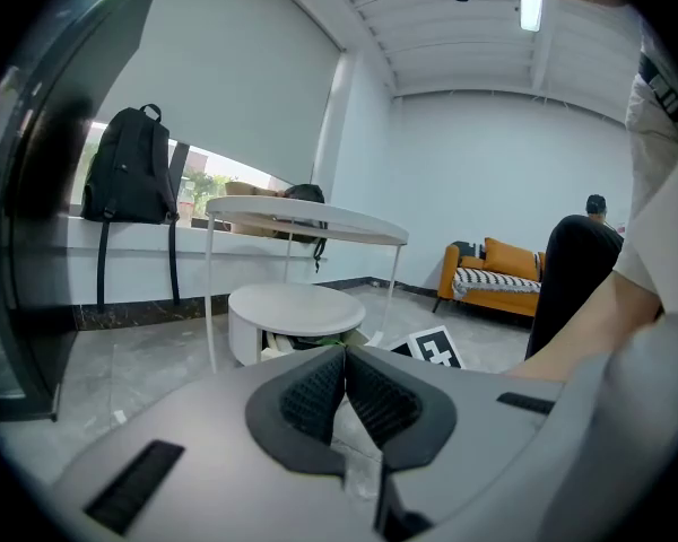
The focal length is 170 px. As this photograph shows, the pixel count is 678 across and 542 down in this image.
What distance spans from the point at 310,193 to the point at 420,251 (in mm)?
1460

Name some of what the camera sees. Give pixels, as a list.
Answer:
- black backpack (131, 163)
- orange sofa (511, 269)

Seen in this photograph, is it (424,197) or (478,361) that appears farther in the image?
(424,197)

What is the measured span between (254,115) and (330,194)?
74.2cm

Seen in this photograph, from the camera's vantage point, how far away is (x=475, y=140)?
54.88 inches

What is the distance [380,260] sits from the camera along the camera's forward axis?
80.33 inches

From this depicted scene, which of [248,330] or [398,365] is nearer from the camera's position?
[398,365]

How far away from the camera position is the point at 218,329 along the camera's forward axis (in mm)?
608

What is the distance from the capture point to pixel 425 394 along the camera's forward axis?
54mm

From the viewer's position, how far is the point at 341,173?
124.2 centimetres

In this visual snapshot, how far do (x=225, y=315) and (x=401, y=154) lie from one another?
96.74 inches

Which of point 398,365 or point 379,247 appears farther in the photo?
point 379,247

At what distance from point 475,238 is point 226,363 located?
2220 millimetres

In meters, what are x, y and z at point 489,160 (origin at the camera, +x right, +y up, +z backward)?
(1.734, 1.249, -1.353)

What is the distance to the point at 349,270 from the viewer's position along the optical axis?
1.65 m

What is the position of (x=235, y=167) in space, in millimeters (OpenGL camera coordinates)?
(-619, 608, -834)

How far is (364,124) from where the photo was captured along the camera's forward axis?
4.434 feet

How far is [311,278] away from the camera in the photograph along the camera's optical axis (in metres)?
1.23
